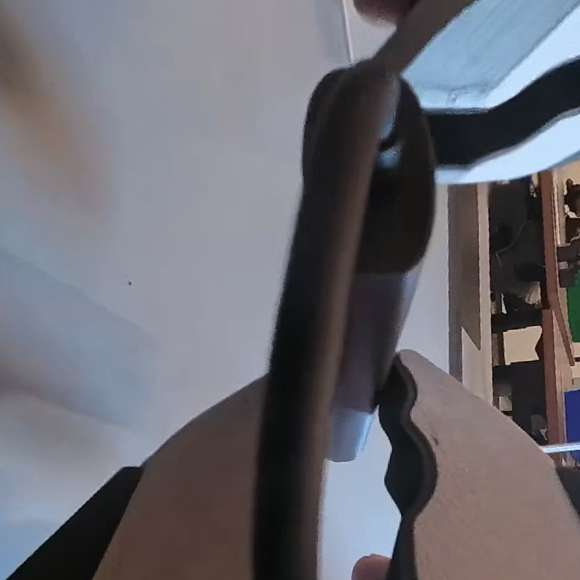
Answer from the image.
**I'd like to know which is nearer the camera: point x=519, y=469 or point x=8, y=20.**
Weighing point x=519, y=469 against point x=8, y=20 for camera distance, the nearer is point x=519, y=469.

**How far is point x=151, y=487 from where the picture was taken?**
The camera is separated from point x=151, y=487 by 88 mm.

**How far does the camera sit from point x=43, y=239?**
Looking through the camera, point x=43, y=239 is about 154 mm away.

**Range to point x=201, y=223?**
The camera's distance to point x=201, y=223 comes out to 212 mm.

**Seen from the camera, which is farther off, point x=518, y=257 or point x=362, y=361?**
Of point x=518, y=257 and point x=362, y=361, the one with the larger depth is point x=518, y=257.

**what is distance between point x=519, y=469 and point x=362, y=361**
The direct distance between point x=519, y=469 and point x=362, y=361 works out to 32 mm.

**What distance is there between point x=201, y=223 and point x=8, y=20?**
The distance of point x=201, y=223 from point x=8, y=20 is about 74 mm.

